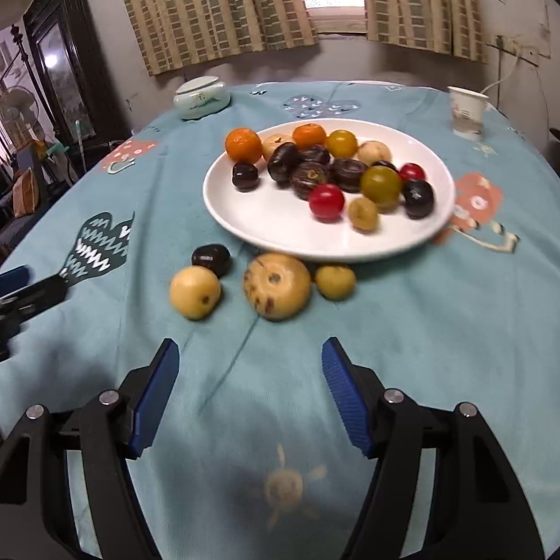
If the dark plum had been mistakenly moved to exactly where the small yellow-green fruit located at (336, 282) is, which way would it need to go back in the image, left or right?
left
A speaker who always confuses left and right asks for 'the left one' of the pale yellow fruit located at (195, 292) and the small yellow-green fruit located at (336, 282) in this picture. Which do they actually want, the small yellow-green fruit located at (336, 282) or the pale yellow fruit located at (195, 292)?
the small yellow-green fruit
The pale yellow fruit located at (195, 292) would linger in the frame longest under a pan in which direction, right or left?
left
